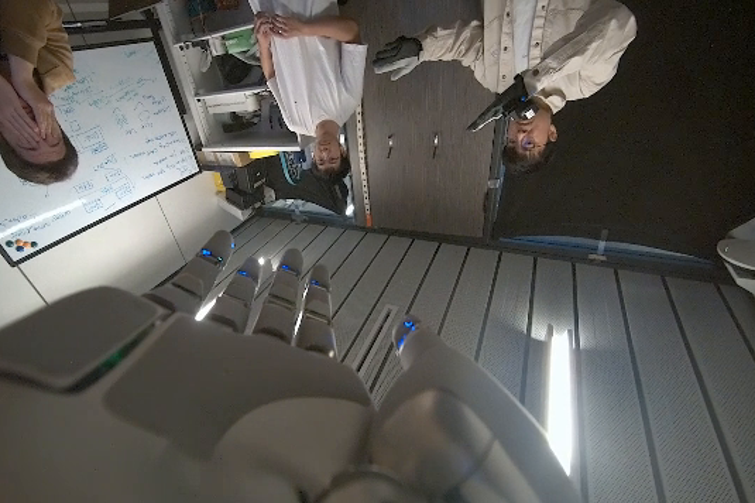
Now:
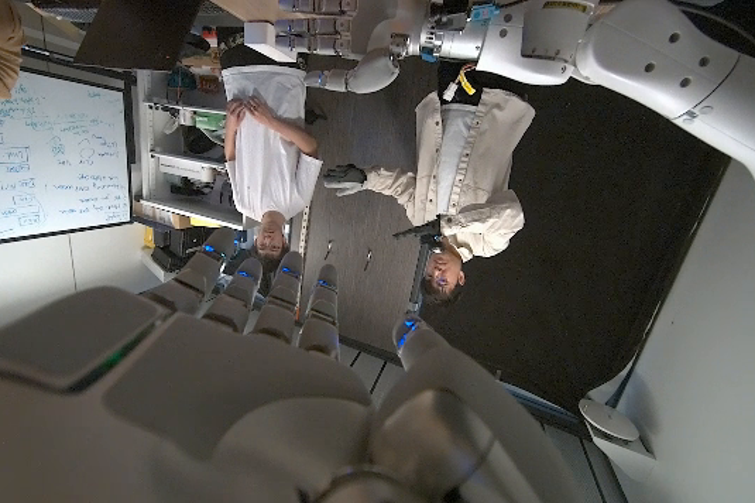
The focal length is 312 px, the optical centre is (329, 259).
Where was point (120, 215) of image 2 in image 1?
[190, 167]
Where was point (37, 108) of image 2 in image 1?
[92, 85]
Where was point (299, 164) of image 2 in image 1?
[342, 59]
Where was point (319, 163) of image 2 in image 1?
[364, 48]
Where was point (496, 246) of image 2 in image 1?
[598, 79]
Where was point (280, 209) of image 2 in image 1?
[331, 117]
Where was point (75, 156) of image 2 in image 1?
[136, 122]
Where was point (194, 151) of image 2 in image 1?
[233, 82]
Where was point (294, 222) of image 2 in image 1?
[348, 127]
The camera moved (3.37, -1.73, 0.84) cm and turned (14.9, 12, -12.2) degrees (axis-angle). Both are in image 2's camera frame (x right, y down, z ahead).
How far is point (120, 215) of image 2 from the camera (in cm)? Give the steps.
In image 1: (190, 167)
Lens distortion: small, but non-square pixels can throw off triangulation
Depth ≈ 195.9 cm
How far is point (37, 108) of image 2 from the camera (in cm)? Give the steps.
In image 1: (92, 85)
Lens distortion: small, but non-square pixels can throw off triangulation
Depth ≈ 152.4 cm
